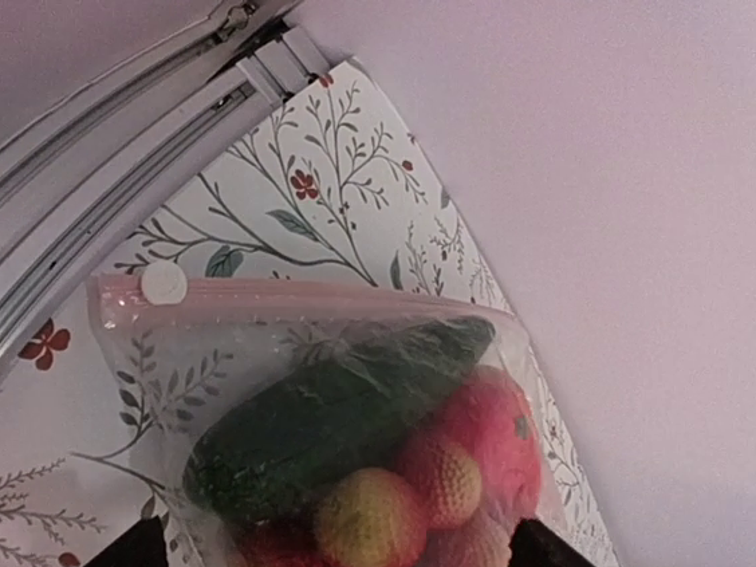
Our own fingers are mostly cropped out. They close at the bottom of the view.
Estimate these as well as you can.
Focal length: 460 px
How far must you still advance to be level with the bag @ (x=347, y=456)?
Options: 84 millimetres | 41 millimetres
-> 41 millimetres
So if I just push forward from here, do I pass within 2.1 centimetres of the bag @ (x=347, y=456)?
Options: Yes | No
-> Yes
